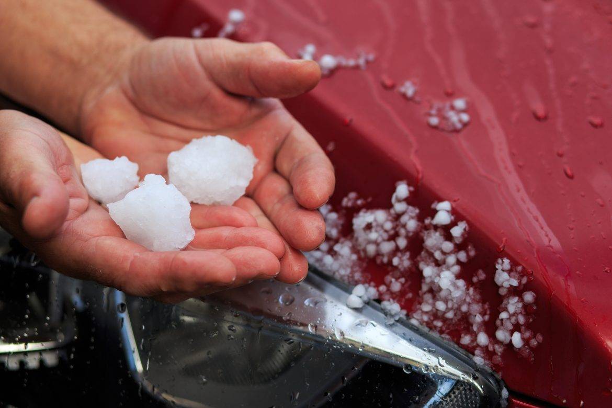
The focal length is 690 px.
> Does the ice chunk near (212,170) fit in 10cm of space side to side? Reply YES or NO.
YES
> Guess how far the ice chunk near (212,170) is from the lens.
37.8cm
